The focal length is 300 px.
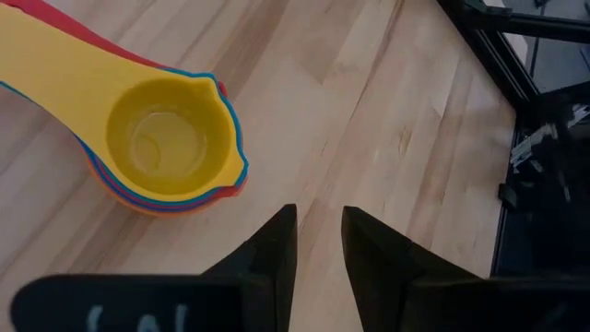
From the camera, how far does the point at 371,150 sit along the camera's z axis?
1.096 feet

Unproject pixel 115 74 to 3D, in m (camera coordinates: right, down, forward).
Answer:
(-0.087, -0.046, 0.142)

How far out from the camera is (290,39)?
0.29 metres

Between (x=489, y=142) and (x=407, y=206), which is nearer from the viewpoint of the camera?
(x=407, y=206)

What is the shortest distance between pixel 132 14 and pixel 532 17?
51.5 cm

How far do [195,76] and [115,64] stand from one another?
0.04 meters

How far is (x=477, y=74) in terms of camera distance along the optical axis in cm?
49.5

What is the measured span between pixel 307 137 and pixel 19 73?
20.7 centimetres

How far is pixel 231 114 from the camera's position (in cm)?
17.1

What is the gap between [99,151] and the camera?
0.14 meters

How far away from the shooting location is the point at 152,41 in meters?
0.22

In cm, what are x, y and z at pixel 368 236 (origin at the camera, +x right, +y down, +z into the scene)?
(1.9, 1.8, 7.9)

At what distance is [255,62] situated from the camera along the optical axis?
0.27 meters

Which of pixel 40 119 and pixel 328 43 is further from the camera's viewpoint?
pixel 328 43

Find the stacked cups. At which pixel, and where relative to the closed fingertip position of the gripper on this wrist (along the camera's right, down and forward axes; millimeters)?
(171,143), offset (-84, -34, 65)

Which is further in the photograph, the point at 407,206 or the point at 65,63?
the point at 407,206

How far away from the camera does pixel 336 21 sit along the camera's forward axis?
32.7 cm

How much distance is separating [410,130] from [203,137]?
0.28 meters
